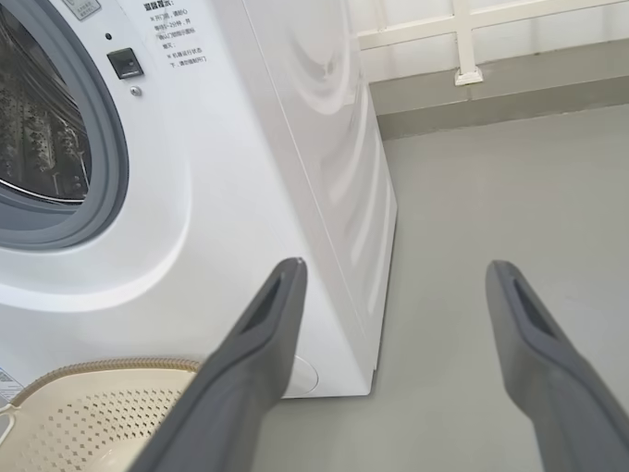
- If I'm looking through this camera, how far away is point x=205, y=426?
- Approx. 7.3 cm
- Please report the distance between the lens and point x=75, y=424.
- Approx. 65.4 cm
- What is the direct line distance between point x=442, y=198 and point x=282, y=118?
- Approx. 56.2 cm
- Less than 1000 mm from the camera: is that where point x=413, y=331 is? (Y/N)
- Y
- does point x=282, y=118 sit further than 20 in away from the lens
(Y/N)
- N
